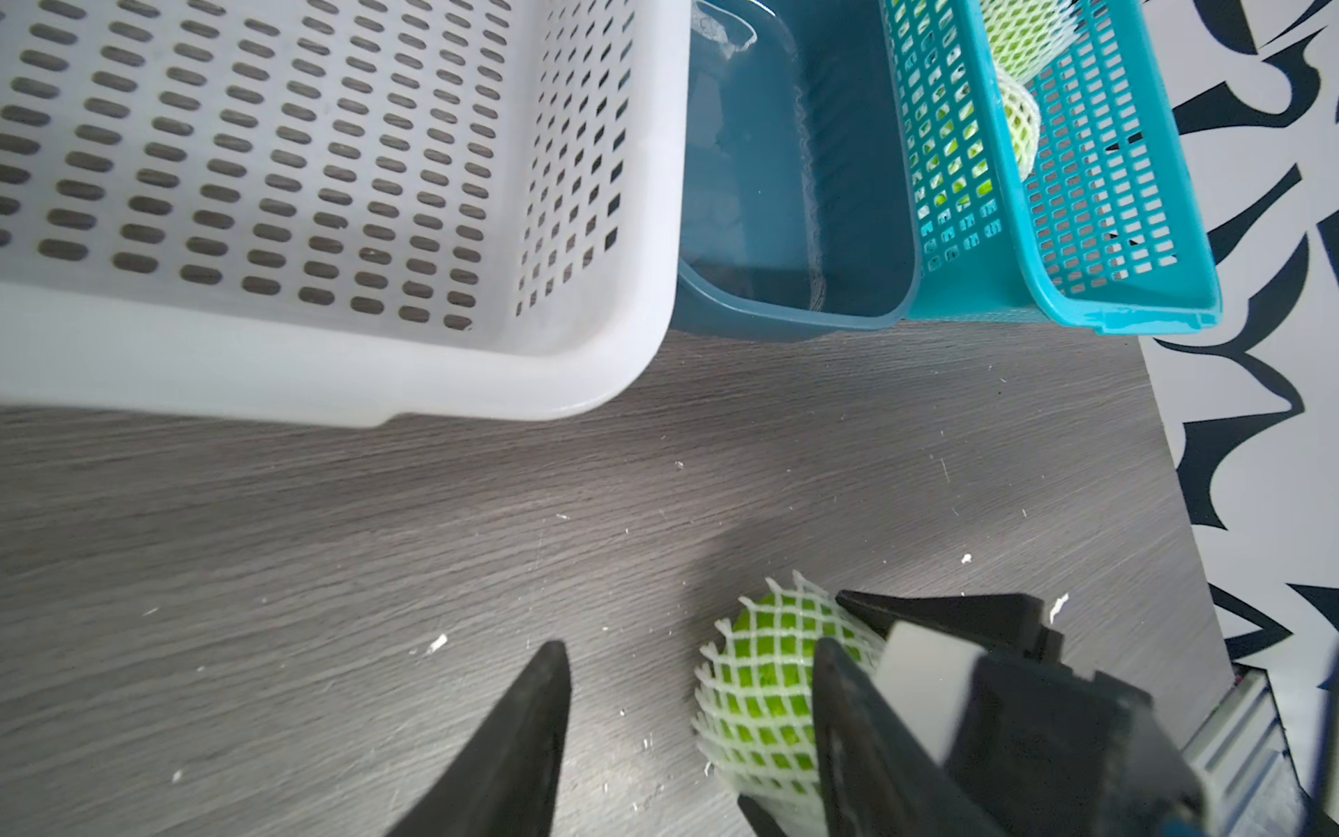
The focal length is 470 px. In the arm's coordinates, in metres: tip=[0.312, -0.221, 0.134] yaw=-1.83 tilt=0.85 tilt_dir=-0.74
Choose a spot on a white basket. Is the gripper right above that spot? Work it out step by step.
White basket: pixel (341, 210)
Going straight down, the gripper lands at: (552, 599)
Error right in the picture ~ -0.093 m
Error up in the picture ~ 0.139 m
Picture right, in the arm's axes = (cos(yaw), sin(yaw)) = (cos(-1.83), sin(-1.83)) = (-0.256, -0.967)
Picture up, in the arm's axes = (-sin(yaw), cos(yaw)) = (0.967, -0.256)
Move = error right * picture right + error up * picture up = -0.093 * (-0.256, -0.967) + 0.139 * (0.967, -0.256) = (0.158, 0.054) m
Goal = tip + move = (0.312, -0.221) + (0.158, 0.054) = (0.470, -0.167) m
Distance to move = sqrt(0.158**2 + 0.054**2) = 0.167 m
Lined up (within 0.02 m)? 0.167 >= 0.02, so no
